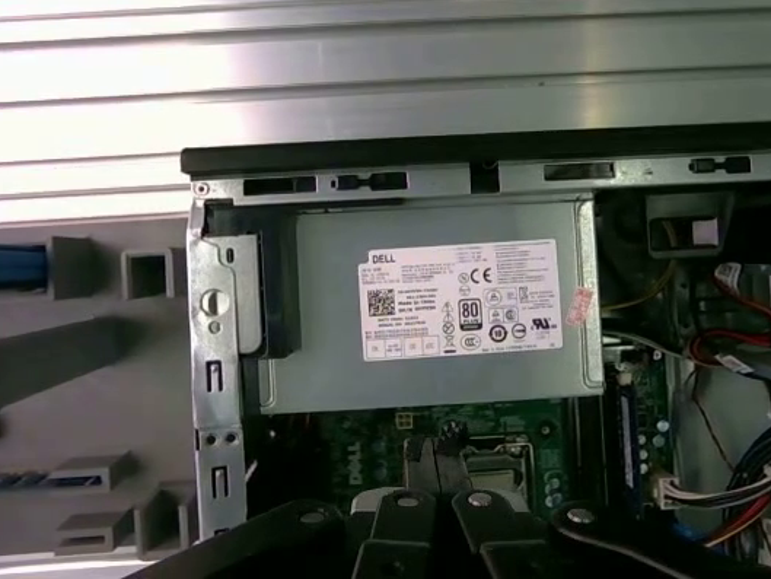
i wonder if the power supply box near 429,302 is wider than 3.8 cm
1. Yes
2. No
1
So how long's the power supply box near 429,302?
1. 20.1 cm
2. 6.3 cm
3. 35.9 cm
4. 11.2 cm
4
Checking: how far is the power supply box near 429,302 from my camera right now?
1. 22.2 cm
2. 11.8 cm
1
